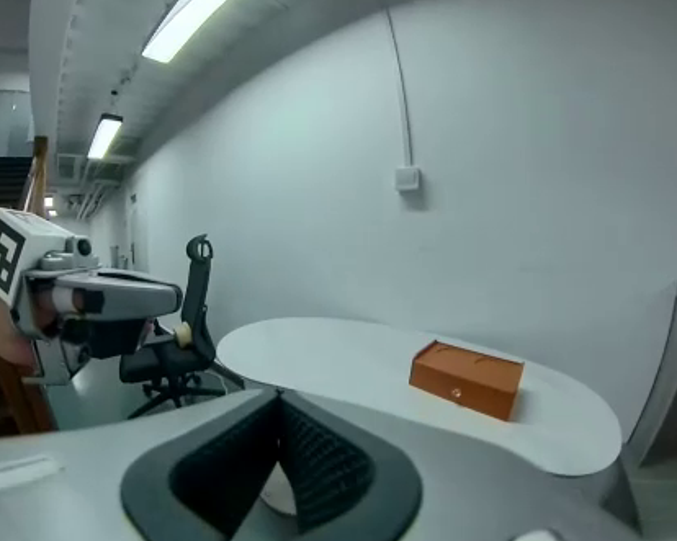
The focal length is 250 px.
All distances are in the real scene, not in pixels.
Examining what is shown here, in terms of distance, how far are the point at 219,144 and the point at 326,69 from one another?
925 mm

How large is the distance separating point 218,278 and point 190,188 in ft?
2.787

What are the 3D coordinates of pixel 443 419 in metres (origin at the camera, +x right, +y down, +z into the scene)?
(0.234, 0.307, 0.472)

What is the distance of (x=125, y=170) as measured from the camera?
2.897 m

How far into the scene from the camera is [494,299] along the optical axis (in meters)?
0.830

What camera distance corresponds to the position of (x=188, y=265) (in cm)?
190.3

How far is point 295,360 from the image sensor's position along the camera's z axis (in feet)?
2.373

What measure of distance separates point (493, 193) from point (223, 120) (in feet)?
5.511

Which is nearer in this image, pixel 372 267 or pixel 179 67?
pixel 372 267

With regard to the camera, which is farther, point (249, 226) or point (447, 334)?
point (249, 226)

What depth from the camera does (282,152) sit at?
1.225 meters

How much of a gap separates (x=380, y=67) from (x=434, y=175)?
1.775ft

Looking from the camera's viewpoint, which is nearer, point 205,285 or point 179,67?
point 205,285

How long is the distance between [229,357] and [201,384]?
4.351ft

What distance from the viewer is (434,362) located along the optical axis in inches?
23.13

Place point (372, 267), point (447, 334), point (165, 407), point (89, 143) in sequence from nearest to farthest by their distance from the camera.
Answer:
1. point (447, 334)
2. point (372, 267)
3. point (165, 407)
4. point (89, 143)

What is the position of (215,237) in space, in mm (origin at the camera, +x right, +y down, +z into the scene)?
(-894, -247, 1631)

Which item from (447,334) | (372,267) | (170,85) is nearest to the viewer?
(447,334)

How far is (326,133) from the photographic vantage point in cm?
108.3

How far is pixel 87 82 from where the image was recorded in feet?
3.522

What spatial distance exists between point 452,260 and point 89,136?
3.980m

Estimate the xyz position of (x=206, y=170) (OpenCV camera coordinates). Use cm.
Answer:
(-97.1, -77.7, 160.6)

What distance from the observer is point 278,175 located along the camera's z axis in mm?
1253
